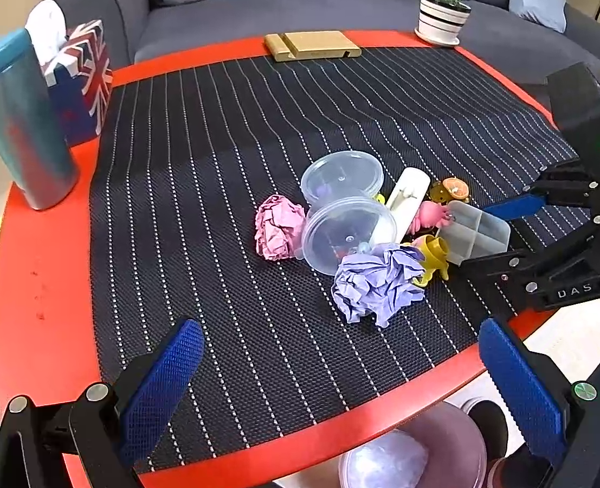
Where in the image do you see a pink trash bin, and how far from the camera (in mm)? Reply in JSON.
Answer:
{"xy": [413, 474], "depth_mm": 475}

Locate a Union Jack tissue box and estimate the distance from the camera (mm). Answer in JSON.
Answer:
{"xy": [83, 83], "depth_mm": 255}

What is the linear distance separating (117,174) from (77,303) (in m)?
0.121

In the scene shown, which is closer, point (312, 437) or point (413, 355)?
point (312, 437)

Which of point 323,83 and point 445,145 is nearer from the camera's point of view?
point 445,145

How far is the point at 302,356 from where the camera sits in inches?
7.45

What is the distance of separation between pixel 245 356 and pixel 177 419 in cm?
5.7

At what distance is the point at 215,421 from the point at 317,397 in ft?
0.198

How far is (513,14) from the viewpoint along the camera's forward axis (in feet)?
3.217

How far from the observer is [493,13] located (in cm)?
90.2

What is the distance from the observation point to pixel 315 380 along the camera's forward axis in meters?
0.181

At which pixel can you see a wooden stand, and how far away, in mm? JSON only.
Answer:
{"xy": [313, 44], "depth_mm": 410}

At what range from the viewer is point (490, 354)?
94mm

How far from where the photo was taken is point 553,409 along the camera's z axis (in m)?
0.055

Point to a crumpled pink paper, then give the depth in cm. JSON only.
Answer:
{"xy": [277, 227], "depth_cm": 20.3}

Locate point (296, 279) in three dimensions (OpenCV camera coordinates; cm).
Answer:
(-0.2, 2.4, 22.0)

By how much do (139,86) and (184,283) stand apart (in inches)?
12.05

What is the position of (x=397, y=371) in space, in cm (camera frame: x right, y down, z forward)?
(5.6, 7.7, 18.4)

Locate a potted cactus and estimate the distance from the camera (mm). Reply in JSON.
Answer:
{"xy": [445, 9], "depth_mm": 421}

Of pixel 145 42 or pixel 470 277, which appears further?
pixel 145 42

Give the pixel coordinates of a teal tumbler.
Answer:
(20,121)

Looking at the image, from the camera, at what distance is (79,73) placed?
24.4 centimetres

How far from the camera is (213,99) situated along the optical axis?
34.1cm
